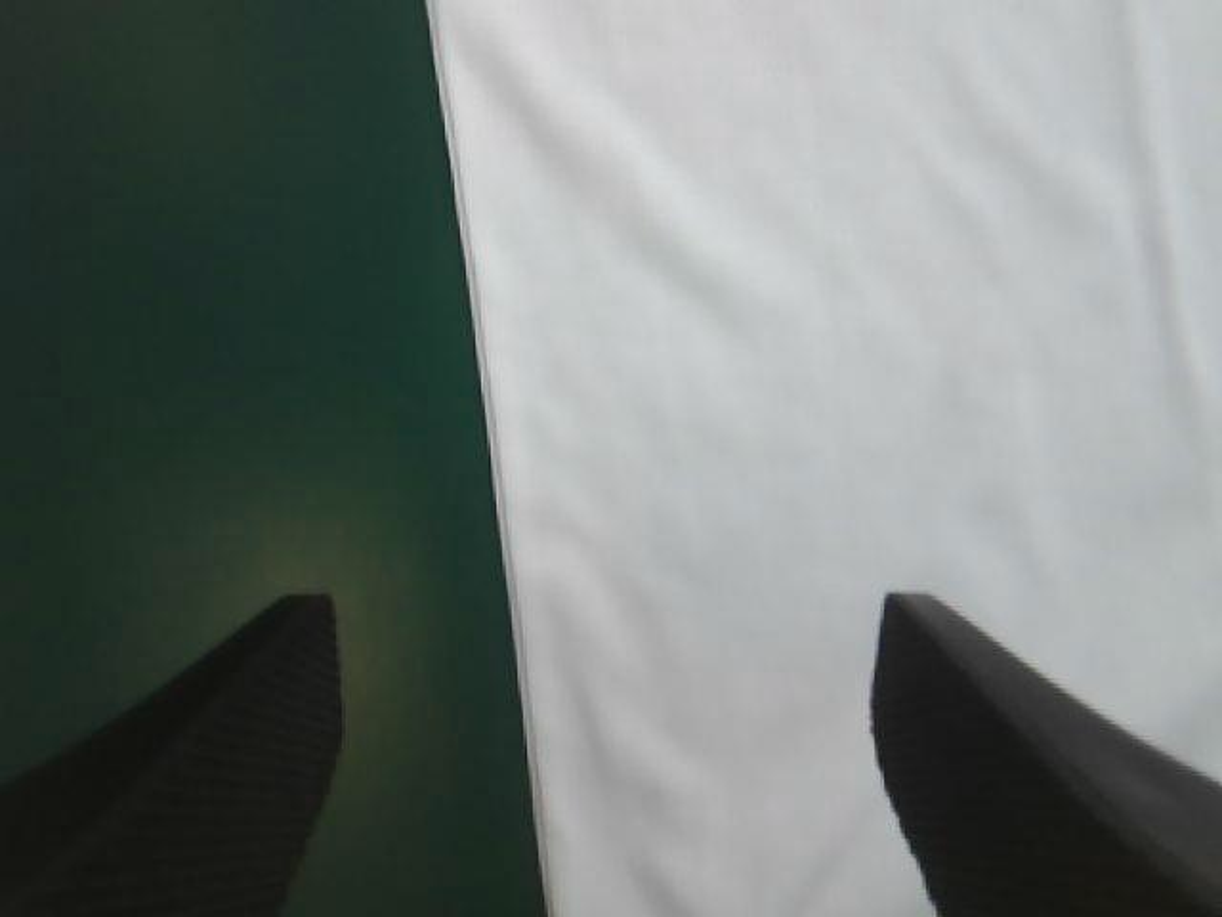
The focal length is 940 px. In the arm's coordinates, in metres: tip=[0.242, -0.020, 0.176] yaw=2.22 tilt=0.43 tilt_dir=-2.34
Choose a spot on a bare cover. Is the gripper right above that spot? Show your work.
Bare cover: pixel (212, 287)
Going straight down, the gripper lands at: (644, 561)
Error right in the picture ≈ -0.108 m
Error up in the picture ≈ 0.073 m
Picture right, in the arm's axes = (cos(yaw), sin(yaw)) = (cos(2.22), sin(2.22)) = (-0.605, 0.797)
Picture up, in the arm's axes = (-sin(yaw), cos(yaw)) = (-0.797, -0.605)
Move = error right × picture right + error up × picture up = -0.108 × (-0.605, 0.797) + 0.073 × (-0.797, -0.605) = (0.007, -0.130) m
Target = tip + move = (0.242, -0.020) + (0.007, -0.130) = (0.249, -0.150) m
Length of the move = √(0.007² + (-0.130)²) = 0.130 m
Lined up (within 0.02 m)? 0.130 ≥ 0.02, so no
